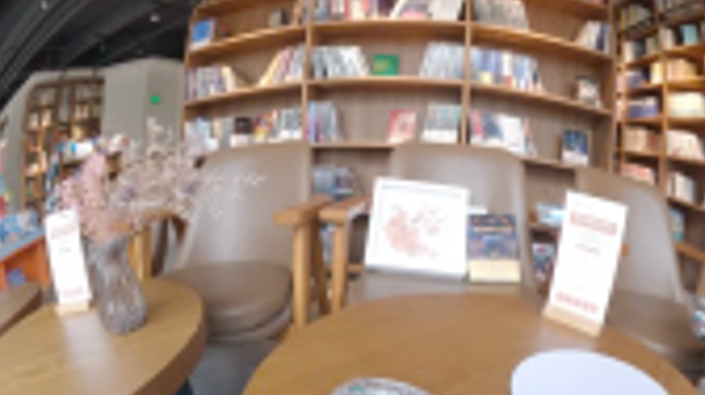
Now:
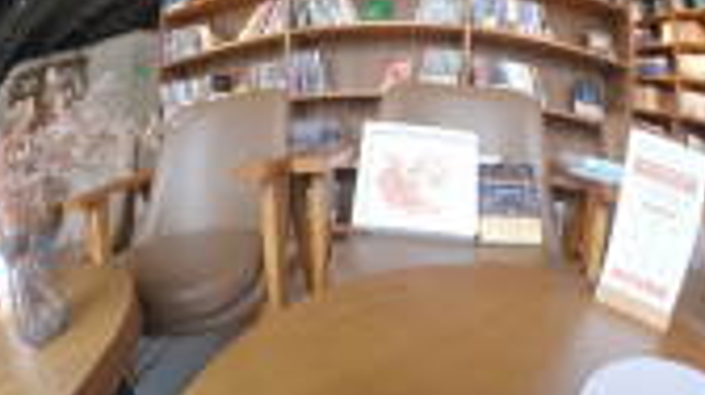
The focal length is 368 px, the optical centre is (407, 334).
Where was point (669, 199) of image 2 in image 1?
[594, 240]
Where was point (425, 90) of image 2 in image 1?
[426, 149]
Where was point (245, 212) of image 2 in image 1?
[273, 248]
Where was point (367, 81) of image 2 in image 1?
[375, 132]
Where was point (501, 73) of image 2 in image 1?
[496, 126]
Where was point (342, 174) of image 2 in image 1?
[357, 222]
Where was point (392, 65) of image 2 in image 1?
[398, 117]
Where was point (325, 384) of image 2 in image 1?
[357, 357]
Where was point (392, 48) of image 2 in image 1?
[398, 100]
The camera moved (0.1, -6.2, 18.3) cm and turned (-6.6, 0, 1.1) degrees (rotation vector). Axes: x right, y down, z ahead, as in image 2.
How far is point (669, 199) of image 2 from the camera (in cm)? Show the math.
Same point in image 1: (594, 240)
Lens distortion: too large to triangulate
Estimated depth: about 31.4 cm
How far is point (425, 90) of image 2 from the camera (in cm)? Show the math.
Same point in image 1: (426, 149)
Lens distortion: too large to triangulate
Estimated depth: about 85.8 cm
